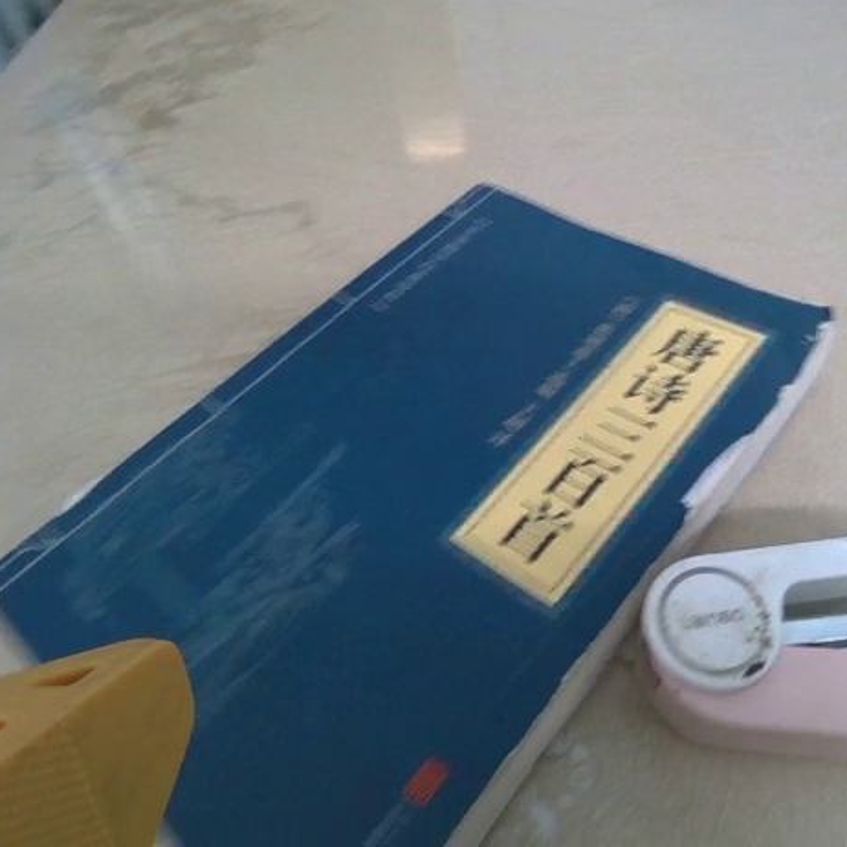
Measured along the approach axis, the fingertips are short of the blue book by 6.3 centimeters.
Measured sideways from the fingers, the position of the blue book is 2.9 centimeters to the left.
